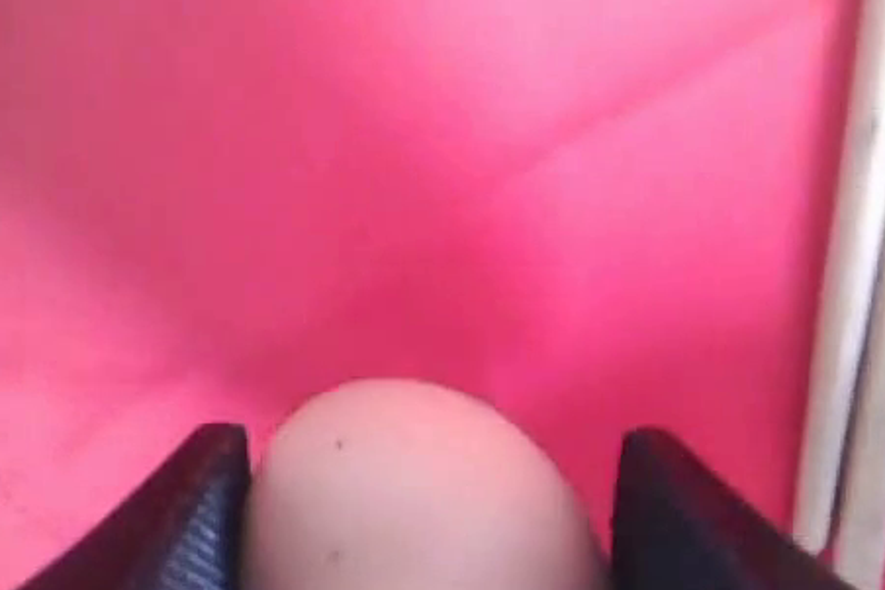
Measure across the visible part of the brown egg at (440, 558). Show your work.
Physical span: about 4.0 cm
Edge pixels: (243, 558), (602, 558)
Apparent span = 602 - 243 = 359 px
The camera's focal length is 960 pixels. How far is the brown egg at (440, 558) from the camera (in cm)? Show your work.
Depth = focal length * physical span / apparent span = 960 * 4.0 / 359 = 10.7 cm
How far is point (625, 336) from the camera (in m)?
0.14
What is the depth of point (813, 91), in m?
0.13
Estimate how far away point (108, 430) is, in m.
0.15
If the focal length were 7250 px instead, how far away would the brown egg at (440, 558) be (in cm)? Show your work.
Depth = focal length * physical span / apparent span = 7250 * 4.0 / 359 = 80.8 cm
